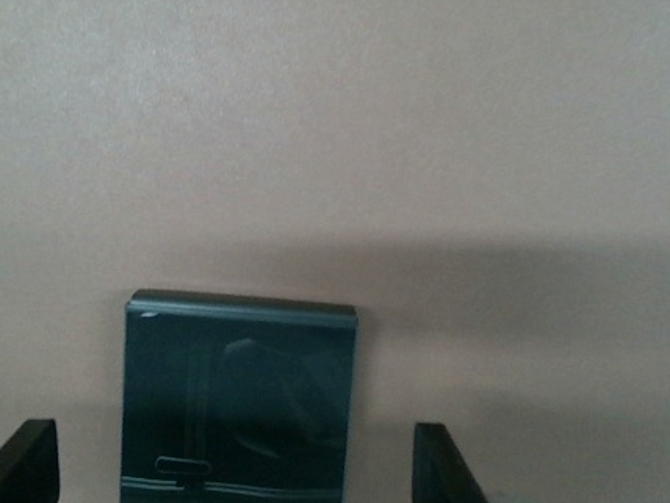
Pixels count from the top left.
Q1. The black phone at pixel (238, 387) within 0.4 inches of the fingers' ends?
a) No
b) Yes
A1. a

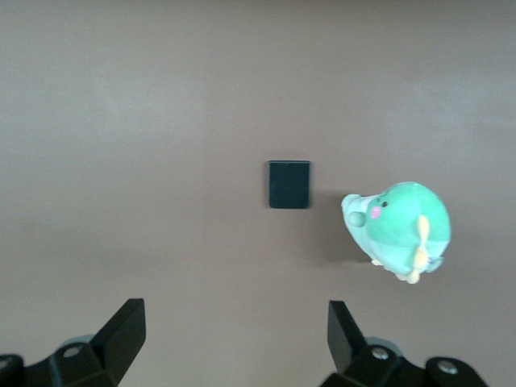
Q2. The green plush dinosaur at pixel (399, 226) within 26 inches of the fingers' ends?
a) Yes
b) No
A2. a

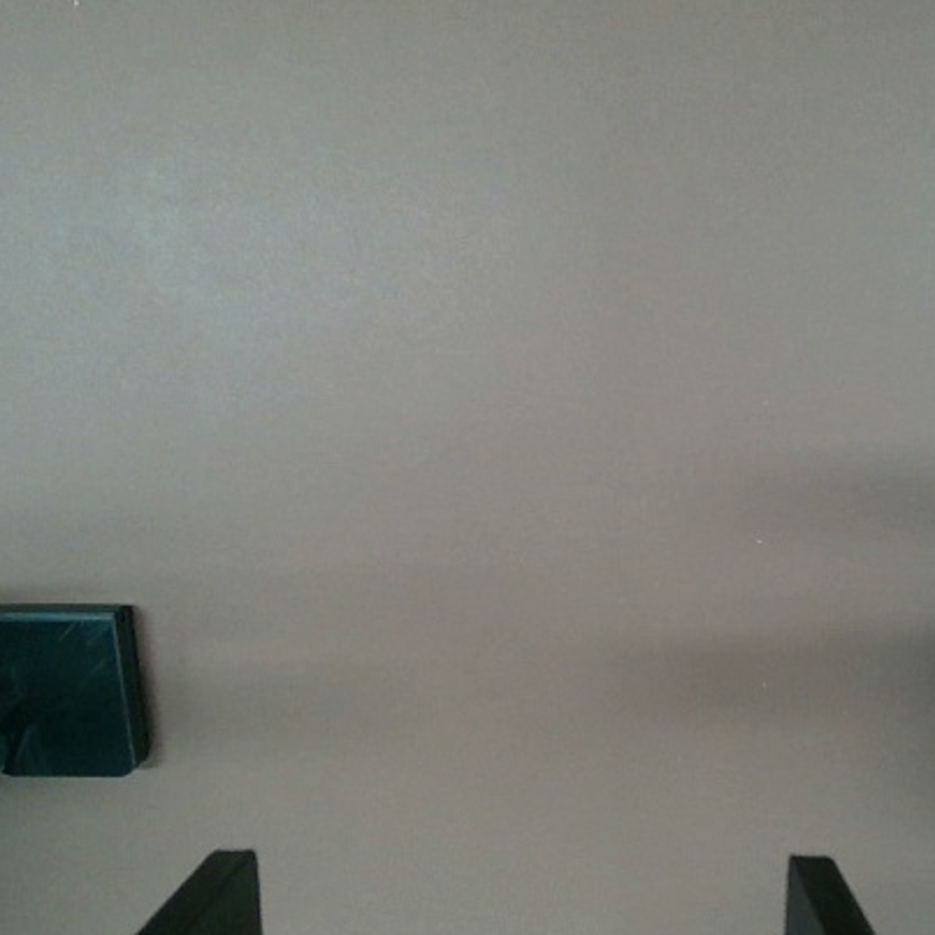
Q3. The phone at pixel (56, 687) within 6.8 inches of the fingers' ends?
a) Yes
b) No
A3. b

